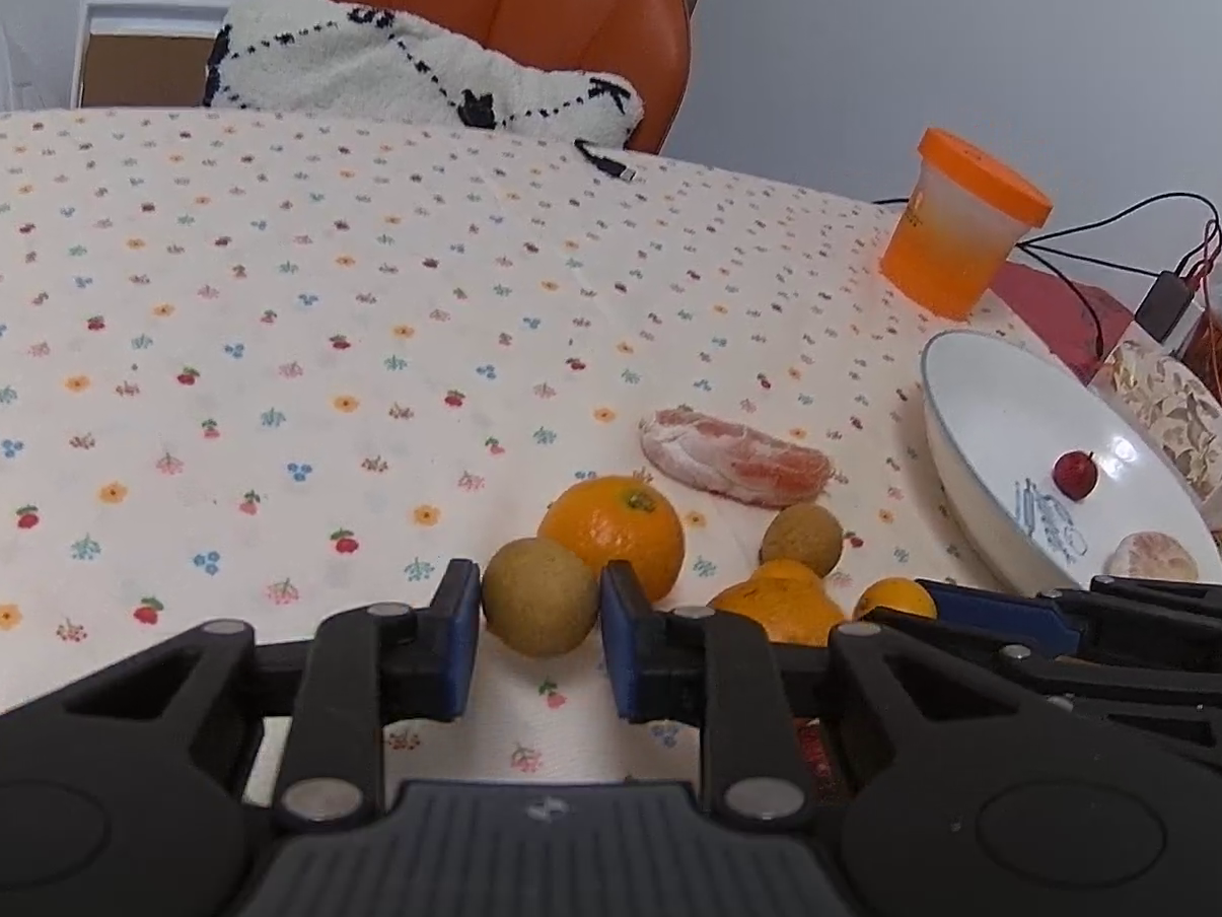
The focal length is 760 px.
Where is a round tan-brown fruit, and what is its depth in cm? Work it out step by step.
Position in the image: (537, 584)
Opposite edges: (540, 538), (540, 656)
Size in the image = 656 - 538 = 118 px
True size ~ 2.7 cm
Distance = focal length * true size / size in the image = 760 * 2.7 / 118 = 17.4 cm
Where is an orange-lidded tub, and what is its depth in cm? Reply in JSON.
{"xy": [971, 209], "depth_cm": 41.4}
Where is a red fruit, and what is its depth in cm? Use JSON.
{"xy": [1072, 471], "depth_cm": 31.3}
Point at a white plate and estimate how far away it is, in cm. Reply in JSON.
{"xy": [1005, 411], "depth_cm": 34.5}
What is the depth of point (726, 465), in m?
0.244
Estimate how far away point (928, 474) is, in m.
0.303
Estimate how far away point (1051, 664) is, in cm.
13.4
